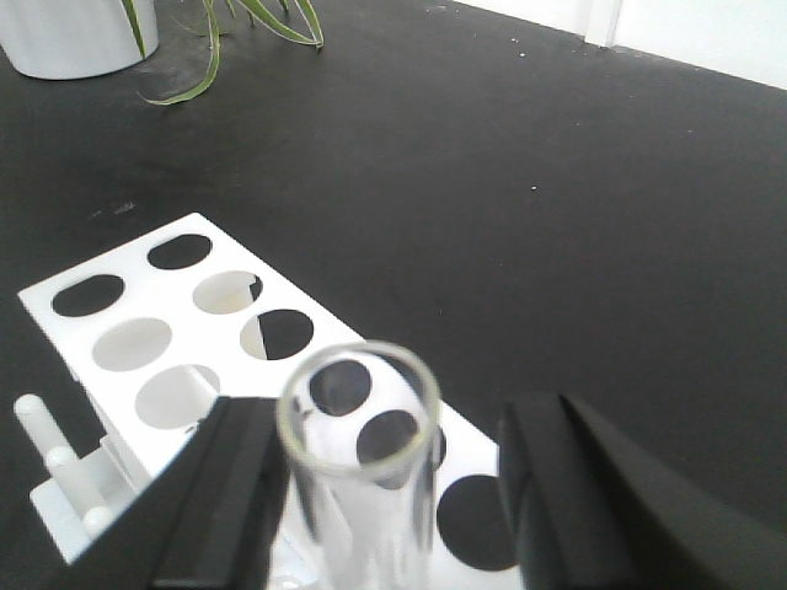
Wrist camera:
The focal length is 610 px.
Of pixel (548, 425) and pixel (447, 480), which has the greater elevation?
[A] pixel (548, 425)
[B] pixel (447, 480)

A

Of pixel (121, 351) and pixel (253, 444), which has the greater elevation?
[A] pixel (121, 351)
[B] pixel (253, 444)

B

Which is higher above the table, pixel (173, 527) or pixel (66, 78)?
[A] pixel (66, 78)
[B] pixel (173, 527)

B

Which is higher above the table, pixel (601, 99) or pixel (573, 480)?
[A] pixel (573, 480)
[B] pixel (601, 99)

A

